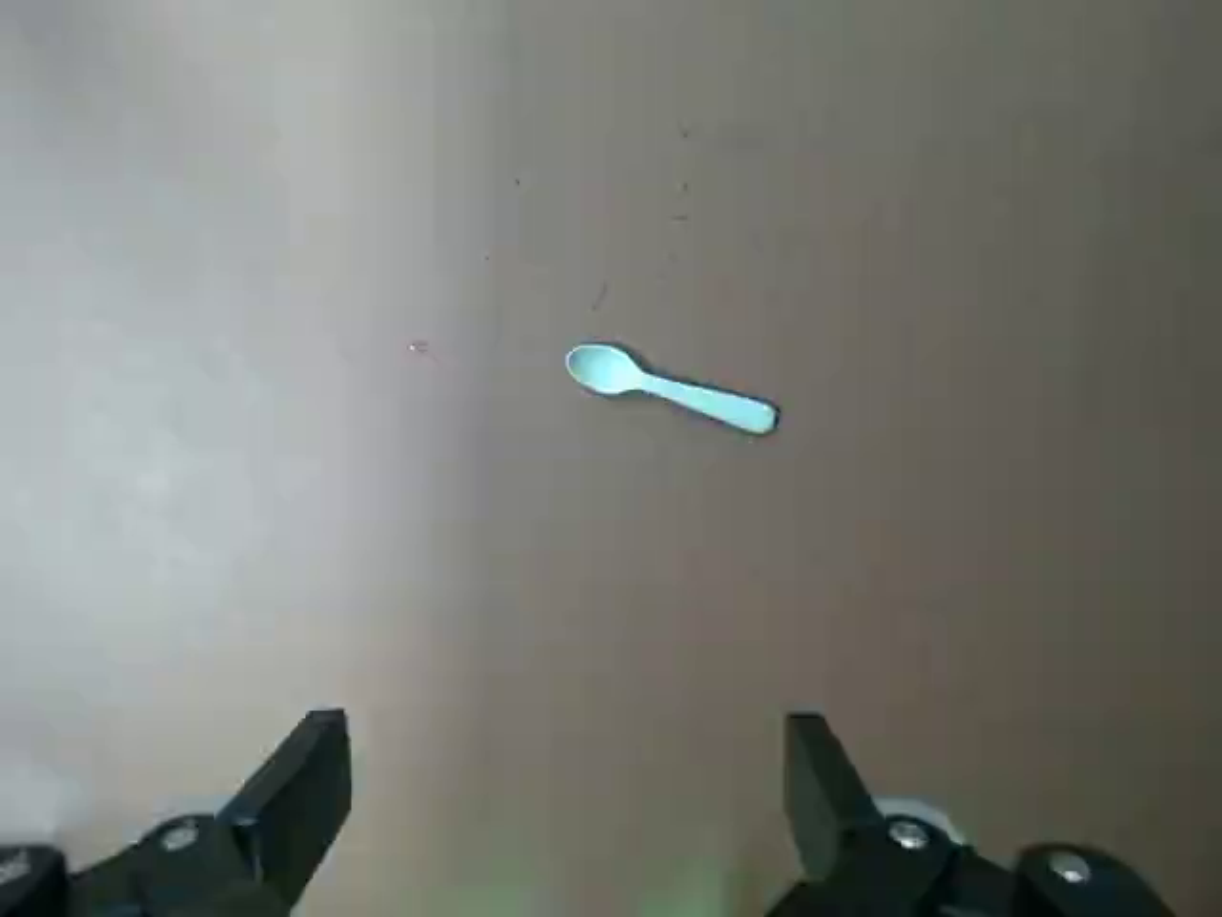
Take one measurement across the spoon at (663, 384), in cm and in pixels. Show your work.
True size ≈ 16.0 cm
Edge pixels: (565, 359), (776, 413)
Apparent size = √((776 - 565)² + (413 - 359)²) = 218 px
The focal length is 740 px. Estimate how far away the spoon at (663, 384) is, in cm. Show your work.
Distance = focal length · true size / apparent size = 740 · 16.0 / 218 = 54.3 cm
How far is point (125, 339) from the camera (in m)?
0.54
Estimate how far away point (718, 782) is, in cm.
60.3
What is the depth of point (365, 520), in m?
0.56
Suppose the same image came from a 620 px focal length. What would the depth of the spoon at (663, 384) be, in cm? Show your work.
Distance = focal length · true size / apparent size = 620 · 16.0 / 218 = 45.5 cm
